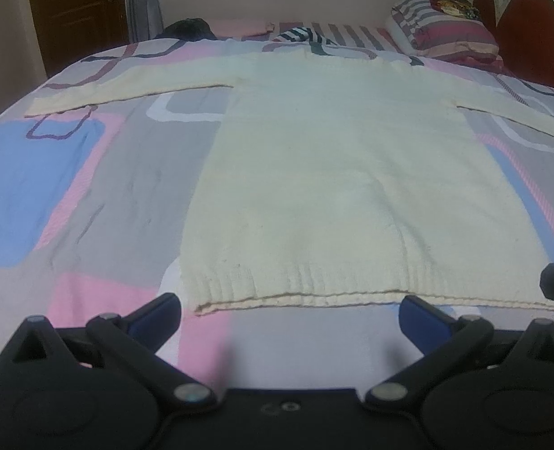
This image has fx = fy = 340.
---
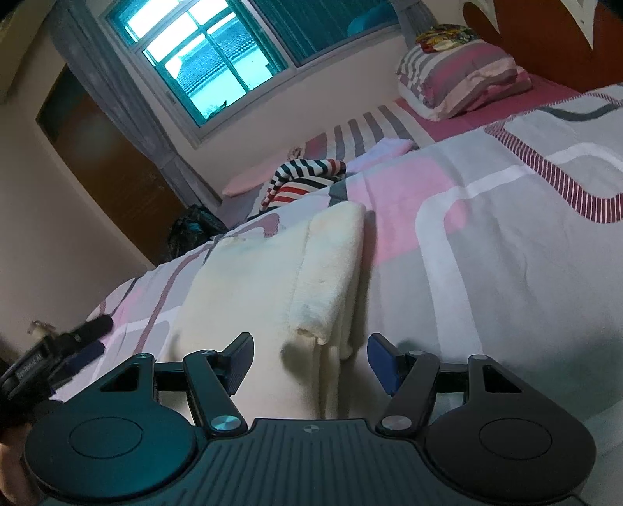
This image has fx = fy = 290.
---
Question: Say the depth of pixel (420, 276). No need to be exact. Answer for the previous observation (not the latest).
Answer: 25 cm

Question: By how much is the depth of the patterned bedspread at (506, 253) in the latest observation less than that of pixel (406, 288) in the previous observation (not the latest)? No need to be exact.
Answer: 7 cm

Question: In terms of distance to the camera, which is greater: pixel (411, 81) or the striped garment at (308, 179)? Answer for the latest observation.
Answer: Pixel (411, 81)

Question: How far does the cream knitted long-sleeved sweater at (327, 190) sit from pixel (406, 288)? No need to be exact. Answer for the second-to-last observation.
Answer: 13 cm

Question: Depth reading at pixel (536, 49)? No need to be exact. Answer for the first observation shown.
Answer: 111 cm

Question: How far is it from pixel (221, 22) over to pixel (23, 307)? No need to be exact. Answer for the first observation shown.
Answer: 204 cm

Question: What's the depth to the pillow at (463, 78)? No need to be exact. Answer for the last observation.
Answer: 83 cm

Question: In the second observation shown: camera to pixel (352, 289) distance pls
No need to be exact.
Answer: 22 cm

